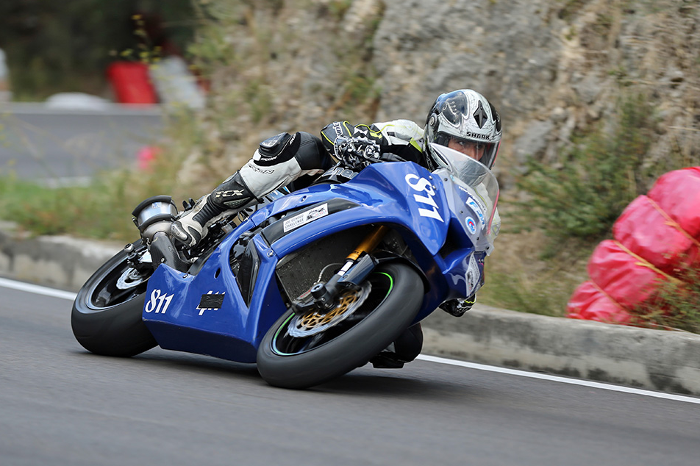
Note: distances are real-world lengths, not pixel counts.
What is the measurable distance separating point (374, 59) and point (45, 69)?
43.9 meters

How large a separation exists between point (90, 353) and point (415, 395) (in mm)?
2284

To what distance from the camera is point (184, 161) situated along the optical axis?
2335 centimetres

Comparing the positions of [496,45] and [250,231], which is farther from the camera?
[496,45]

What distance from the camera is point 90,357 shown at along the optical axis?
38.2ft

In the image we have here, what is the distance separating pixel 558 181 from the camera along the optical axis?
54.2ft

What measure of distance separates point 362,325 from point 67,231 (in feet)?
36.6

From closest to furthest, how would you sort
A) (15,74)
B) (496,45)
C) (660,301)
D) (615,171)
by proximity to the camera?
(660,301)
(615,171)
(496,45)
(15,74)

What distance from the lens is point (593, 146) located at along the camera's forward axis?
1635 cm

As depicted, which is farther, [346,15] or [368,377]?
[346,15]

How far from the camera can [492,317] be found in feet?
44.0

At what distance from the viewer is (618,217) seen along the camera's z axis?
16.0 metres

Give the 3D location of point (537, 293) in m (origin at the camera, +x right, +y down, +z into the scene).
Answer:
(1.26, 0.41, 14.62)

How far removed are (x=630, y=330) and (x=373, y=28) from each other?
925 cm

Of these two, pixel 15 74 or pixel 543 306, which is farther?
pixel 15 74

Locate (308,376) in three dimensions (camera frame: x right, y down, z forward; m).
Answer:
(-0.18, 0.63, 9.50)

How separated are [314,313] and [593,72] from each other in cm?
825

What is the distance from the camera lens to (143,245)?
1199 centimetres

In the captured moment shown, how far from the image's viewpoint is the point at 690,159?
50.9 ft

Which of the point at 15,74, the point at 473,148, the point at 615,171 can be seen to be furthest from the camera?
the point at 15,74

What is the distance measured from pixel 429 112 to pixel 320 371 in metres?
1.52

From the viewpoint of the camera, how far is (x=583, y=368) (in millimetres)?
12542

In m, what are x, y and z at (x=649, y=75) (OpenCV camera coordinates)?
(2.29, -1.20, 16.62)
